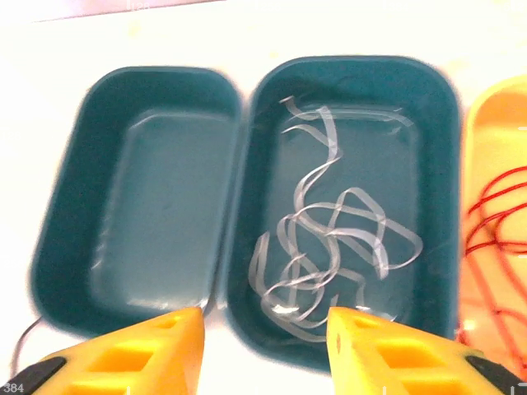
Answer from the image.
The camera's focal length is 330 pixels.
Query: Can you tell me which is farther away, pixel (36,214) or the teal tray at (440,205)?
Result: pixel (36,214)
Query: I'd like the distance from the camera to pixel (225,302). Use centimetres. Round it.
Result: 24
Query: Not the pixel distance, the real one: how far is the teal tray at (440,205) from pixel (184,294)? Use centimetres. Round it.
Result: 23
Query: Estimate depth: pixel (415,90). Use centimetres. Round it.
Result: 27
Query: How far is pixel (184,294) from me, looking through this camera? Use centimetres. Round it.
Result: 31
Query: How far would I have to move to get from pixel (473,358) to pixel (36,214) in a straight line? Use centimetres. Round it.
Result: 43
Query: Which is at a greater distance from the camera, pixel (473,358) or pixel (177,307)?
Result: pixel (177,307)
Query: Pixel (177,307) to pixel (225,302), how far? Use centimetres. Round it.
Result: 9
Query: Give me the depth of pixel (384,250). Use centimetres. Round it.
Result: 28
